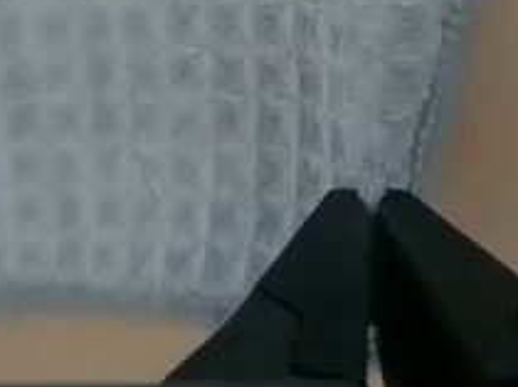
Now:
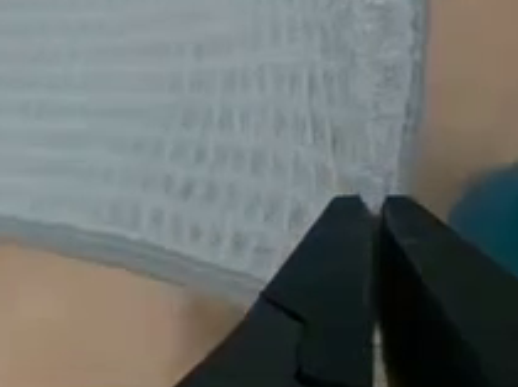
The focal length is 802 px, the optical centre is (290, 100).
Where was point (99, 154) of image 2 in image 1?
hidden
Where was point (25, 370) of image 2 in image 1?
out of view
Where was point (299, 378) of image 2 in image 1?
on the gripper
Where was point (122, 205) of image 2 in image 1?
out of view
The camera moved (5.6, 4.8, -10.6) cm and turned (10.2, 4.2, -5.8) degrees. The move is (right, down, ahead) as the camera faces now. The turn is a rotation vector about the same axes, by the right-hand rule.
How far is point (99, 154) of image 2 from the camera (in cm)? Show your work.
Same point in image 1: hidden, so can't triangulate
Estimated depth ≈ 22.5 cm
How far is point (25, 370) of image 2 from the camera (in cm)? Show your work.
Same point in image 1: out of view, so can't triangulate
Estimated depth ≈ 23.0 cm
